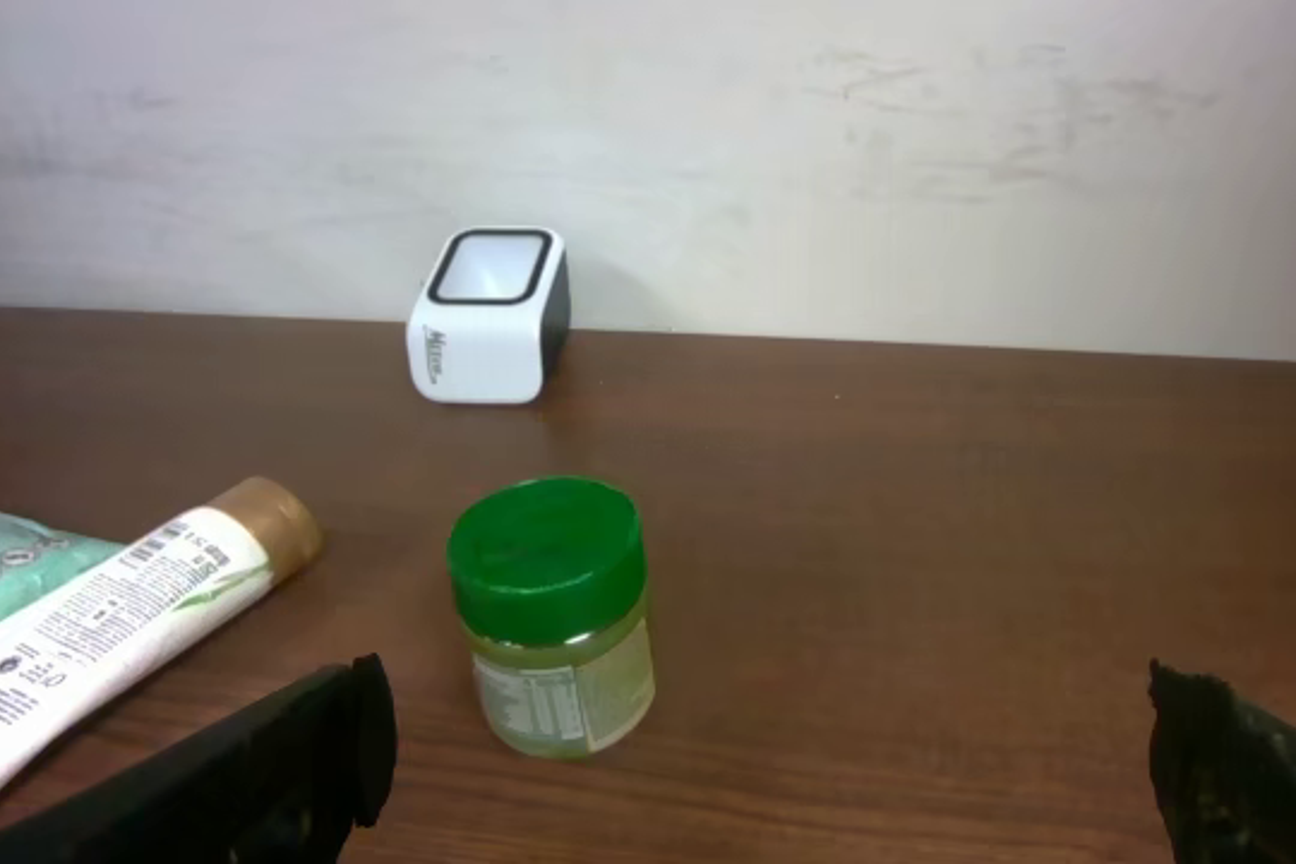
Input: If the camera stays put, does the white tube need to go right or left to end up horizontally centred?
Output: Right
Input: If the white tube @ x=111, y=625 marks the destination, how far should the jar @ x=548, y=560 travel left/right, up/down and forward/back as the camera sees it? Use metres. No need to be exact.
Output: Left by 0.18 m / down by 0.03 m / forward by 0.04 m
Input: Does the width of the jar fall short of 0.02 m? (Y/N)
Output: N
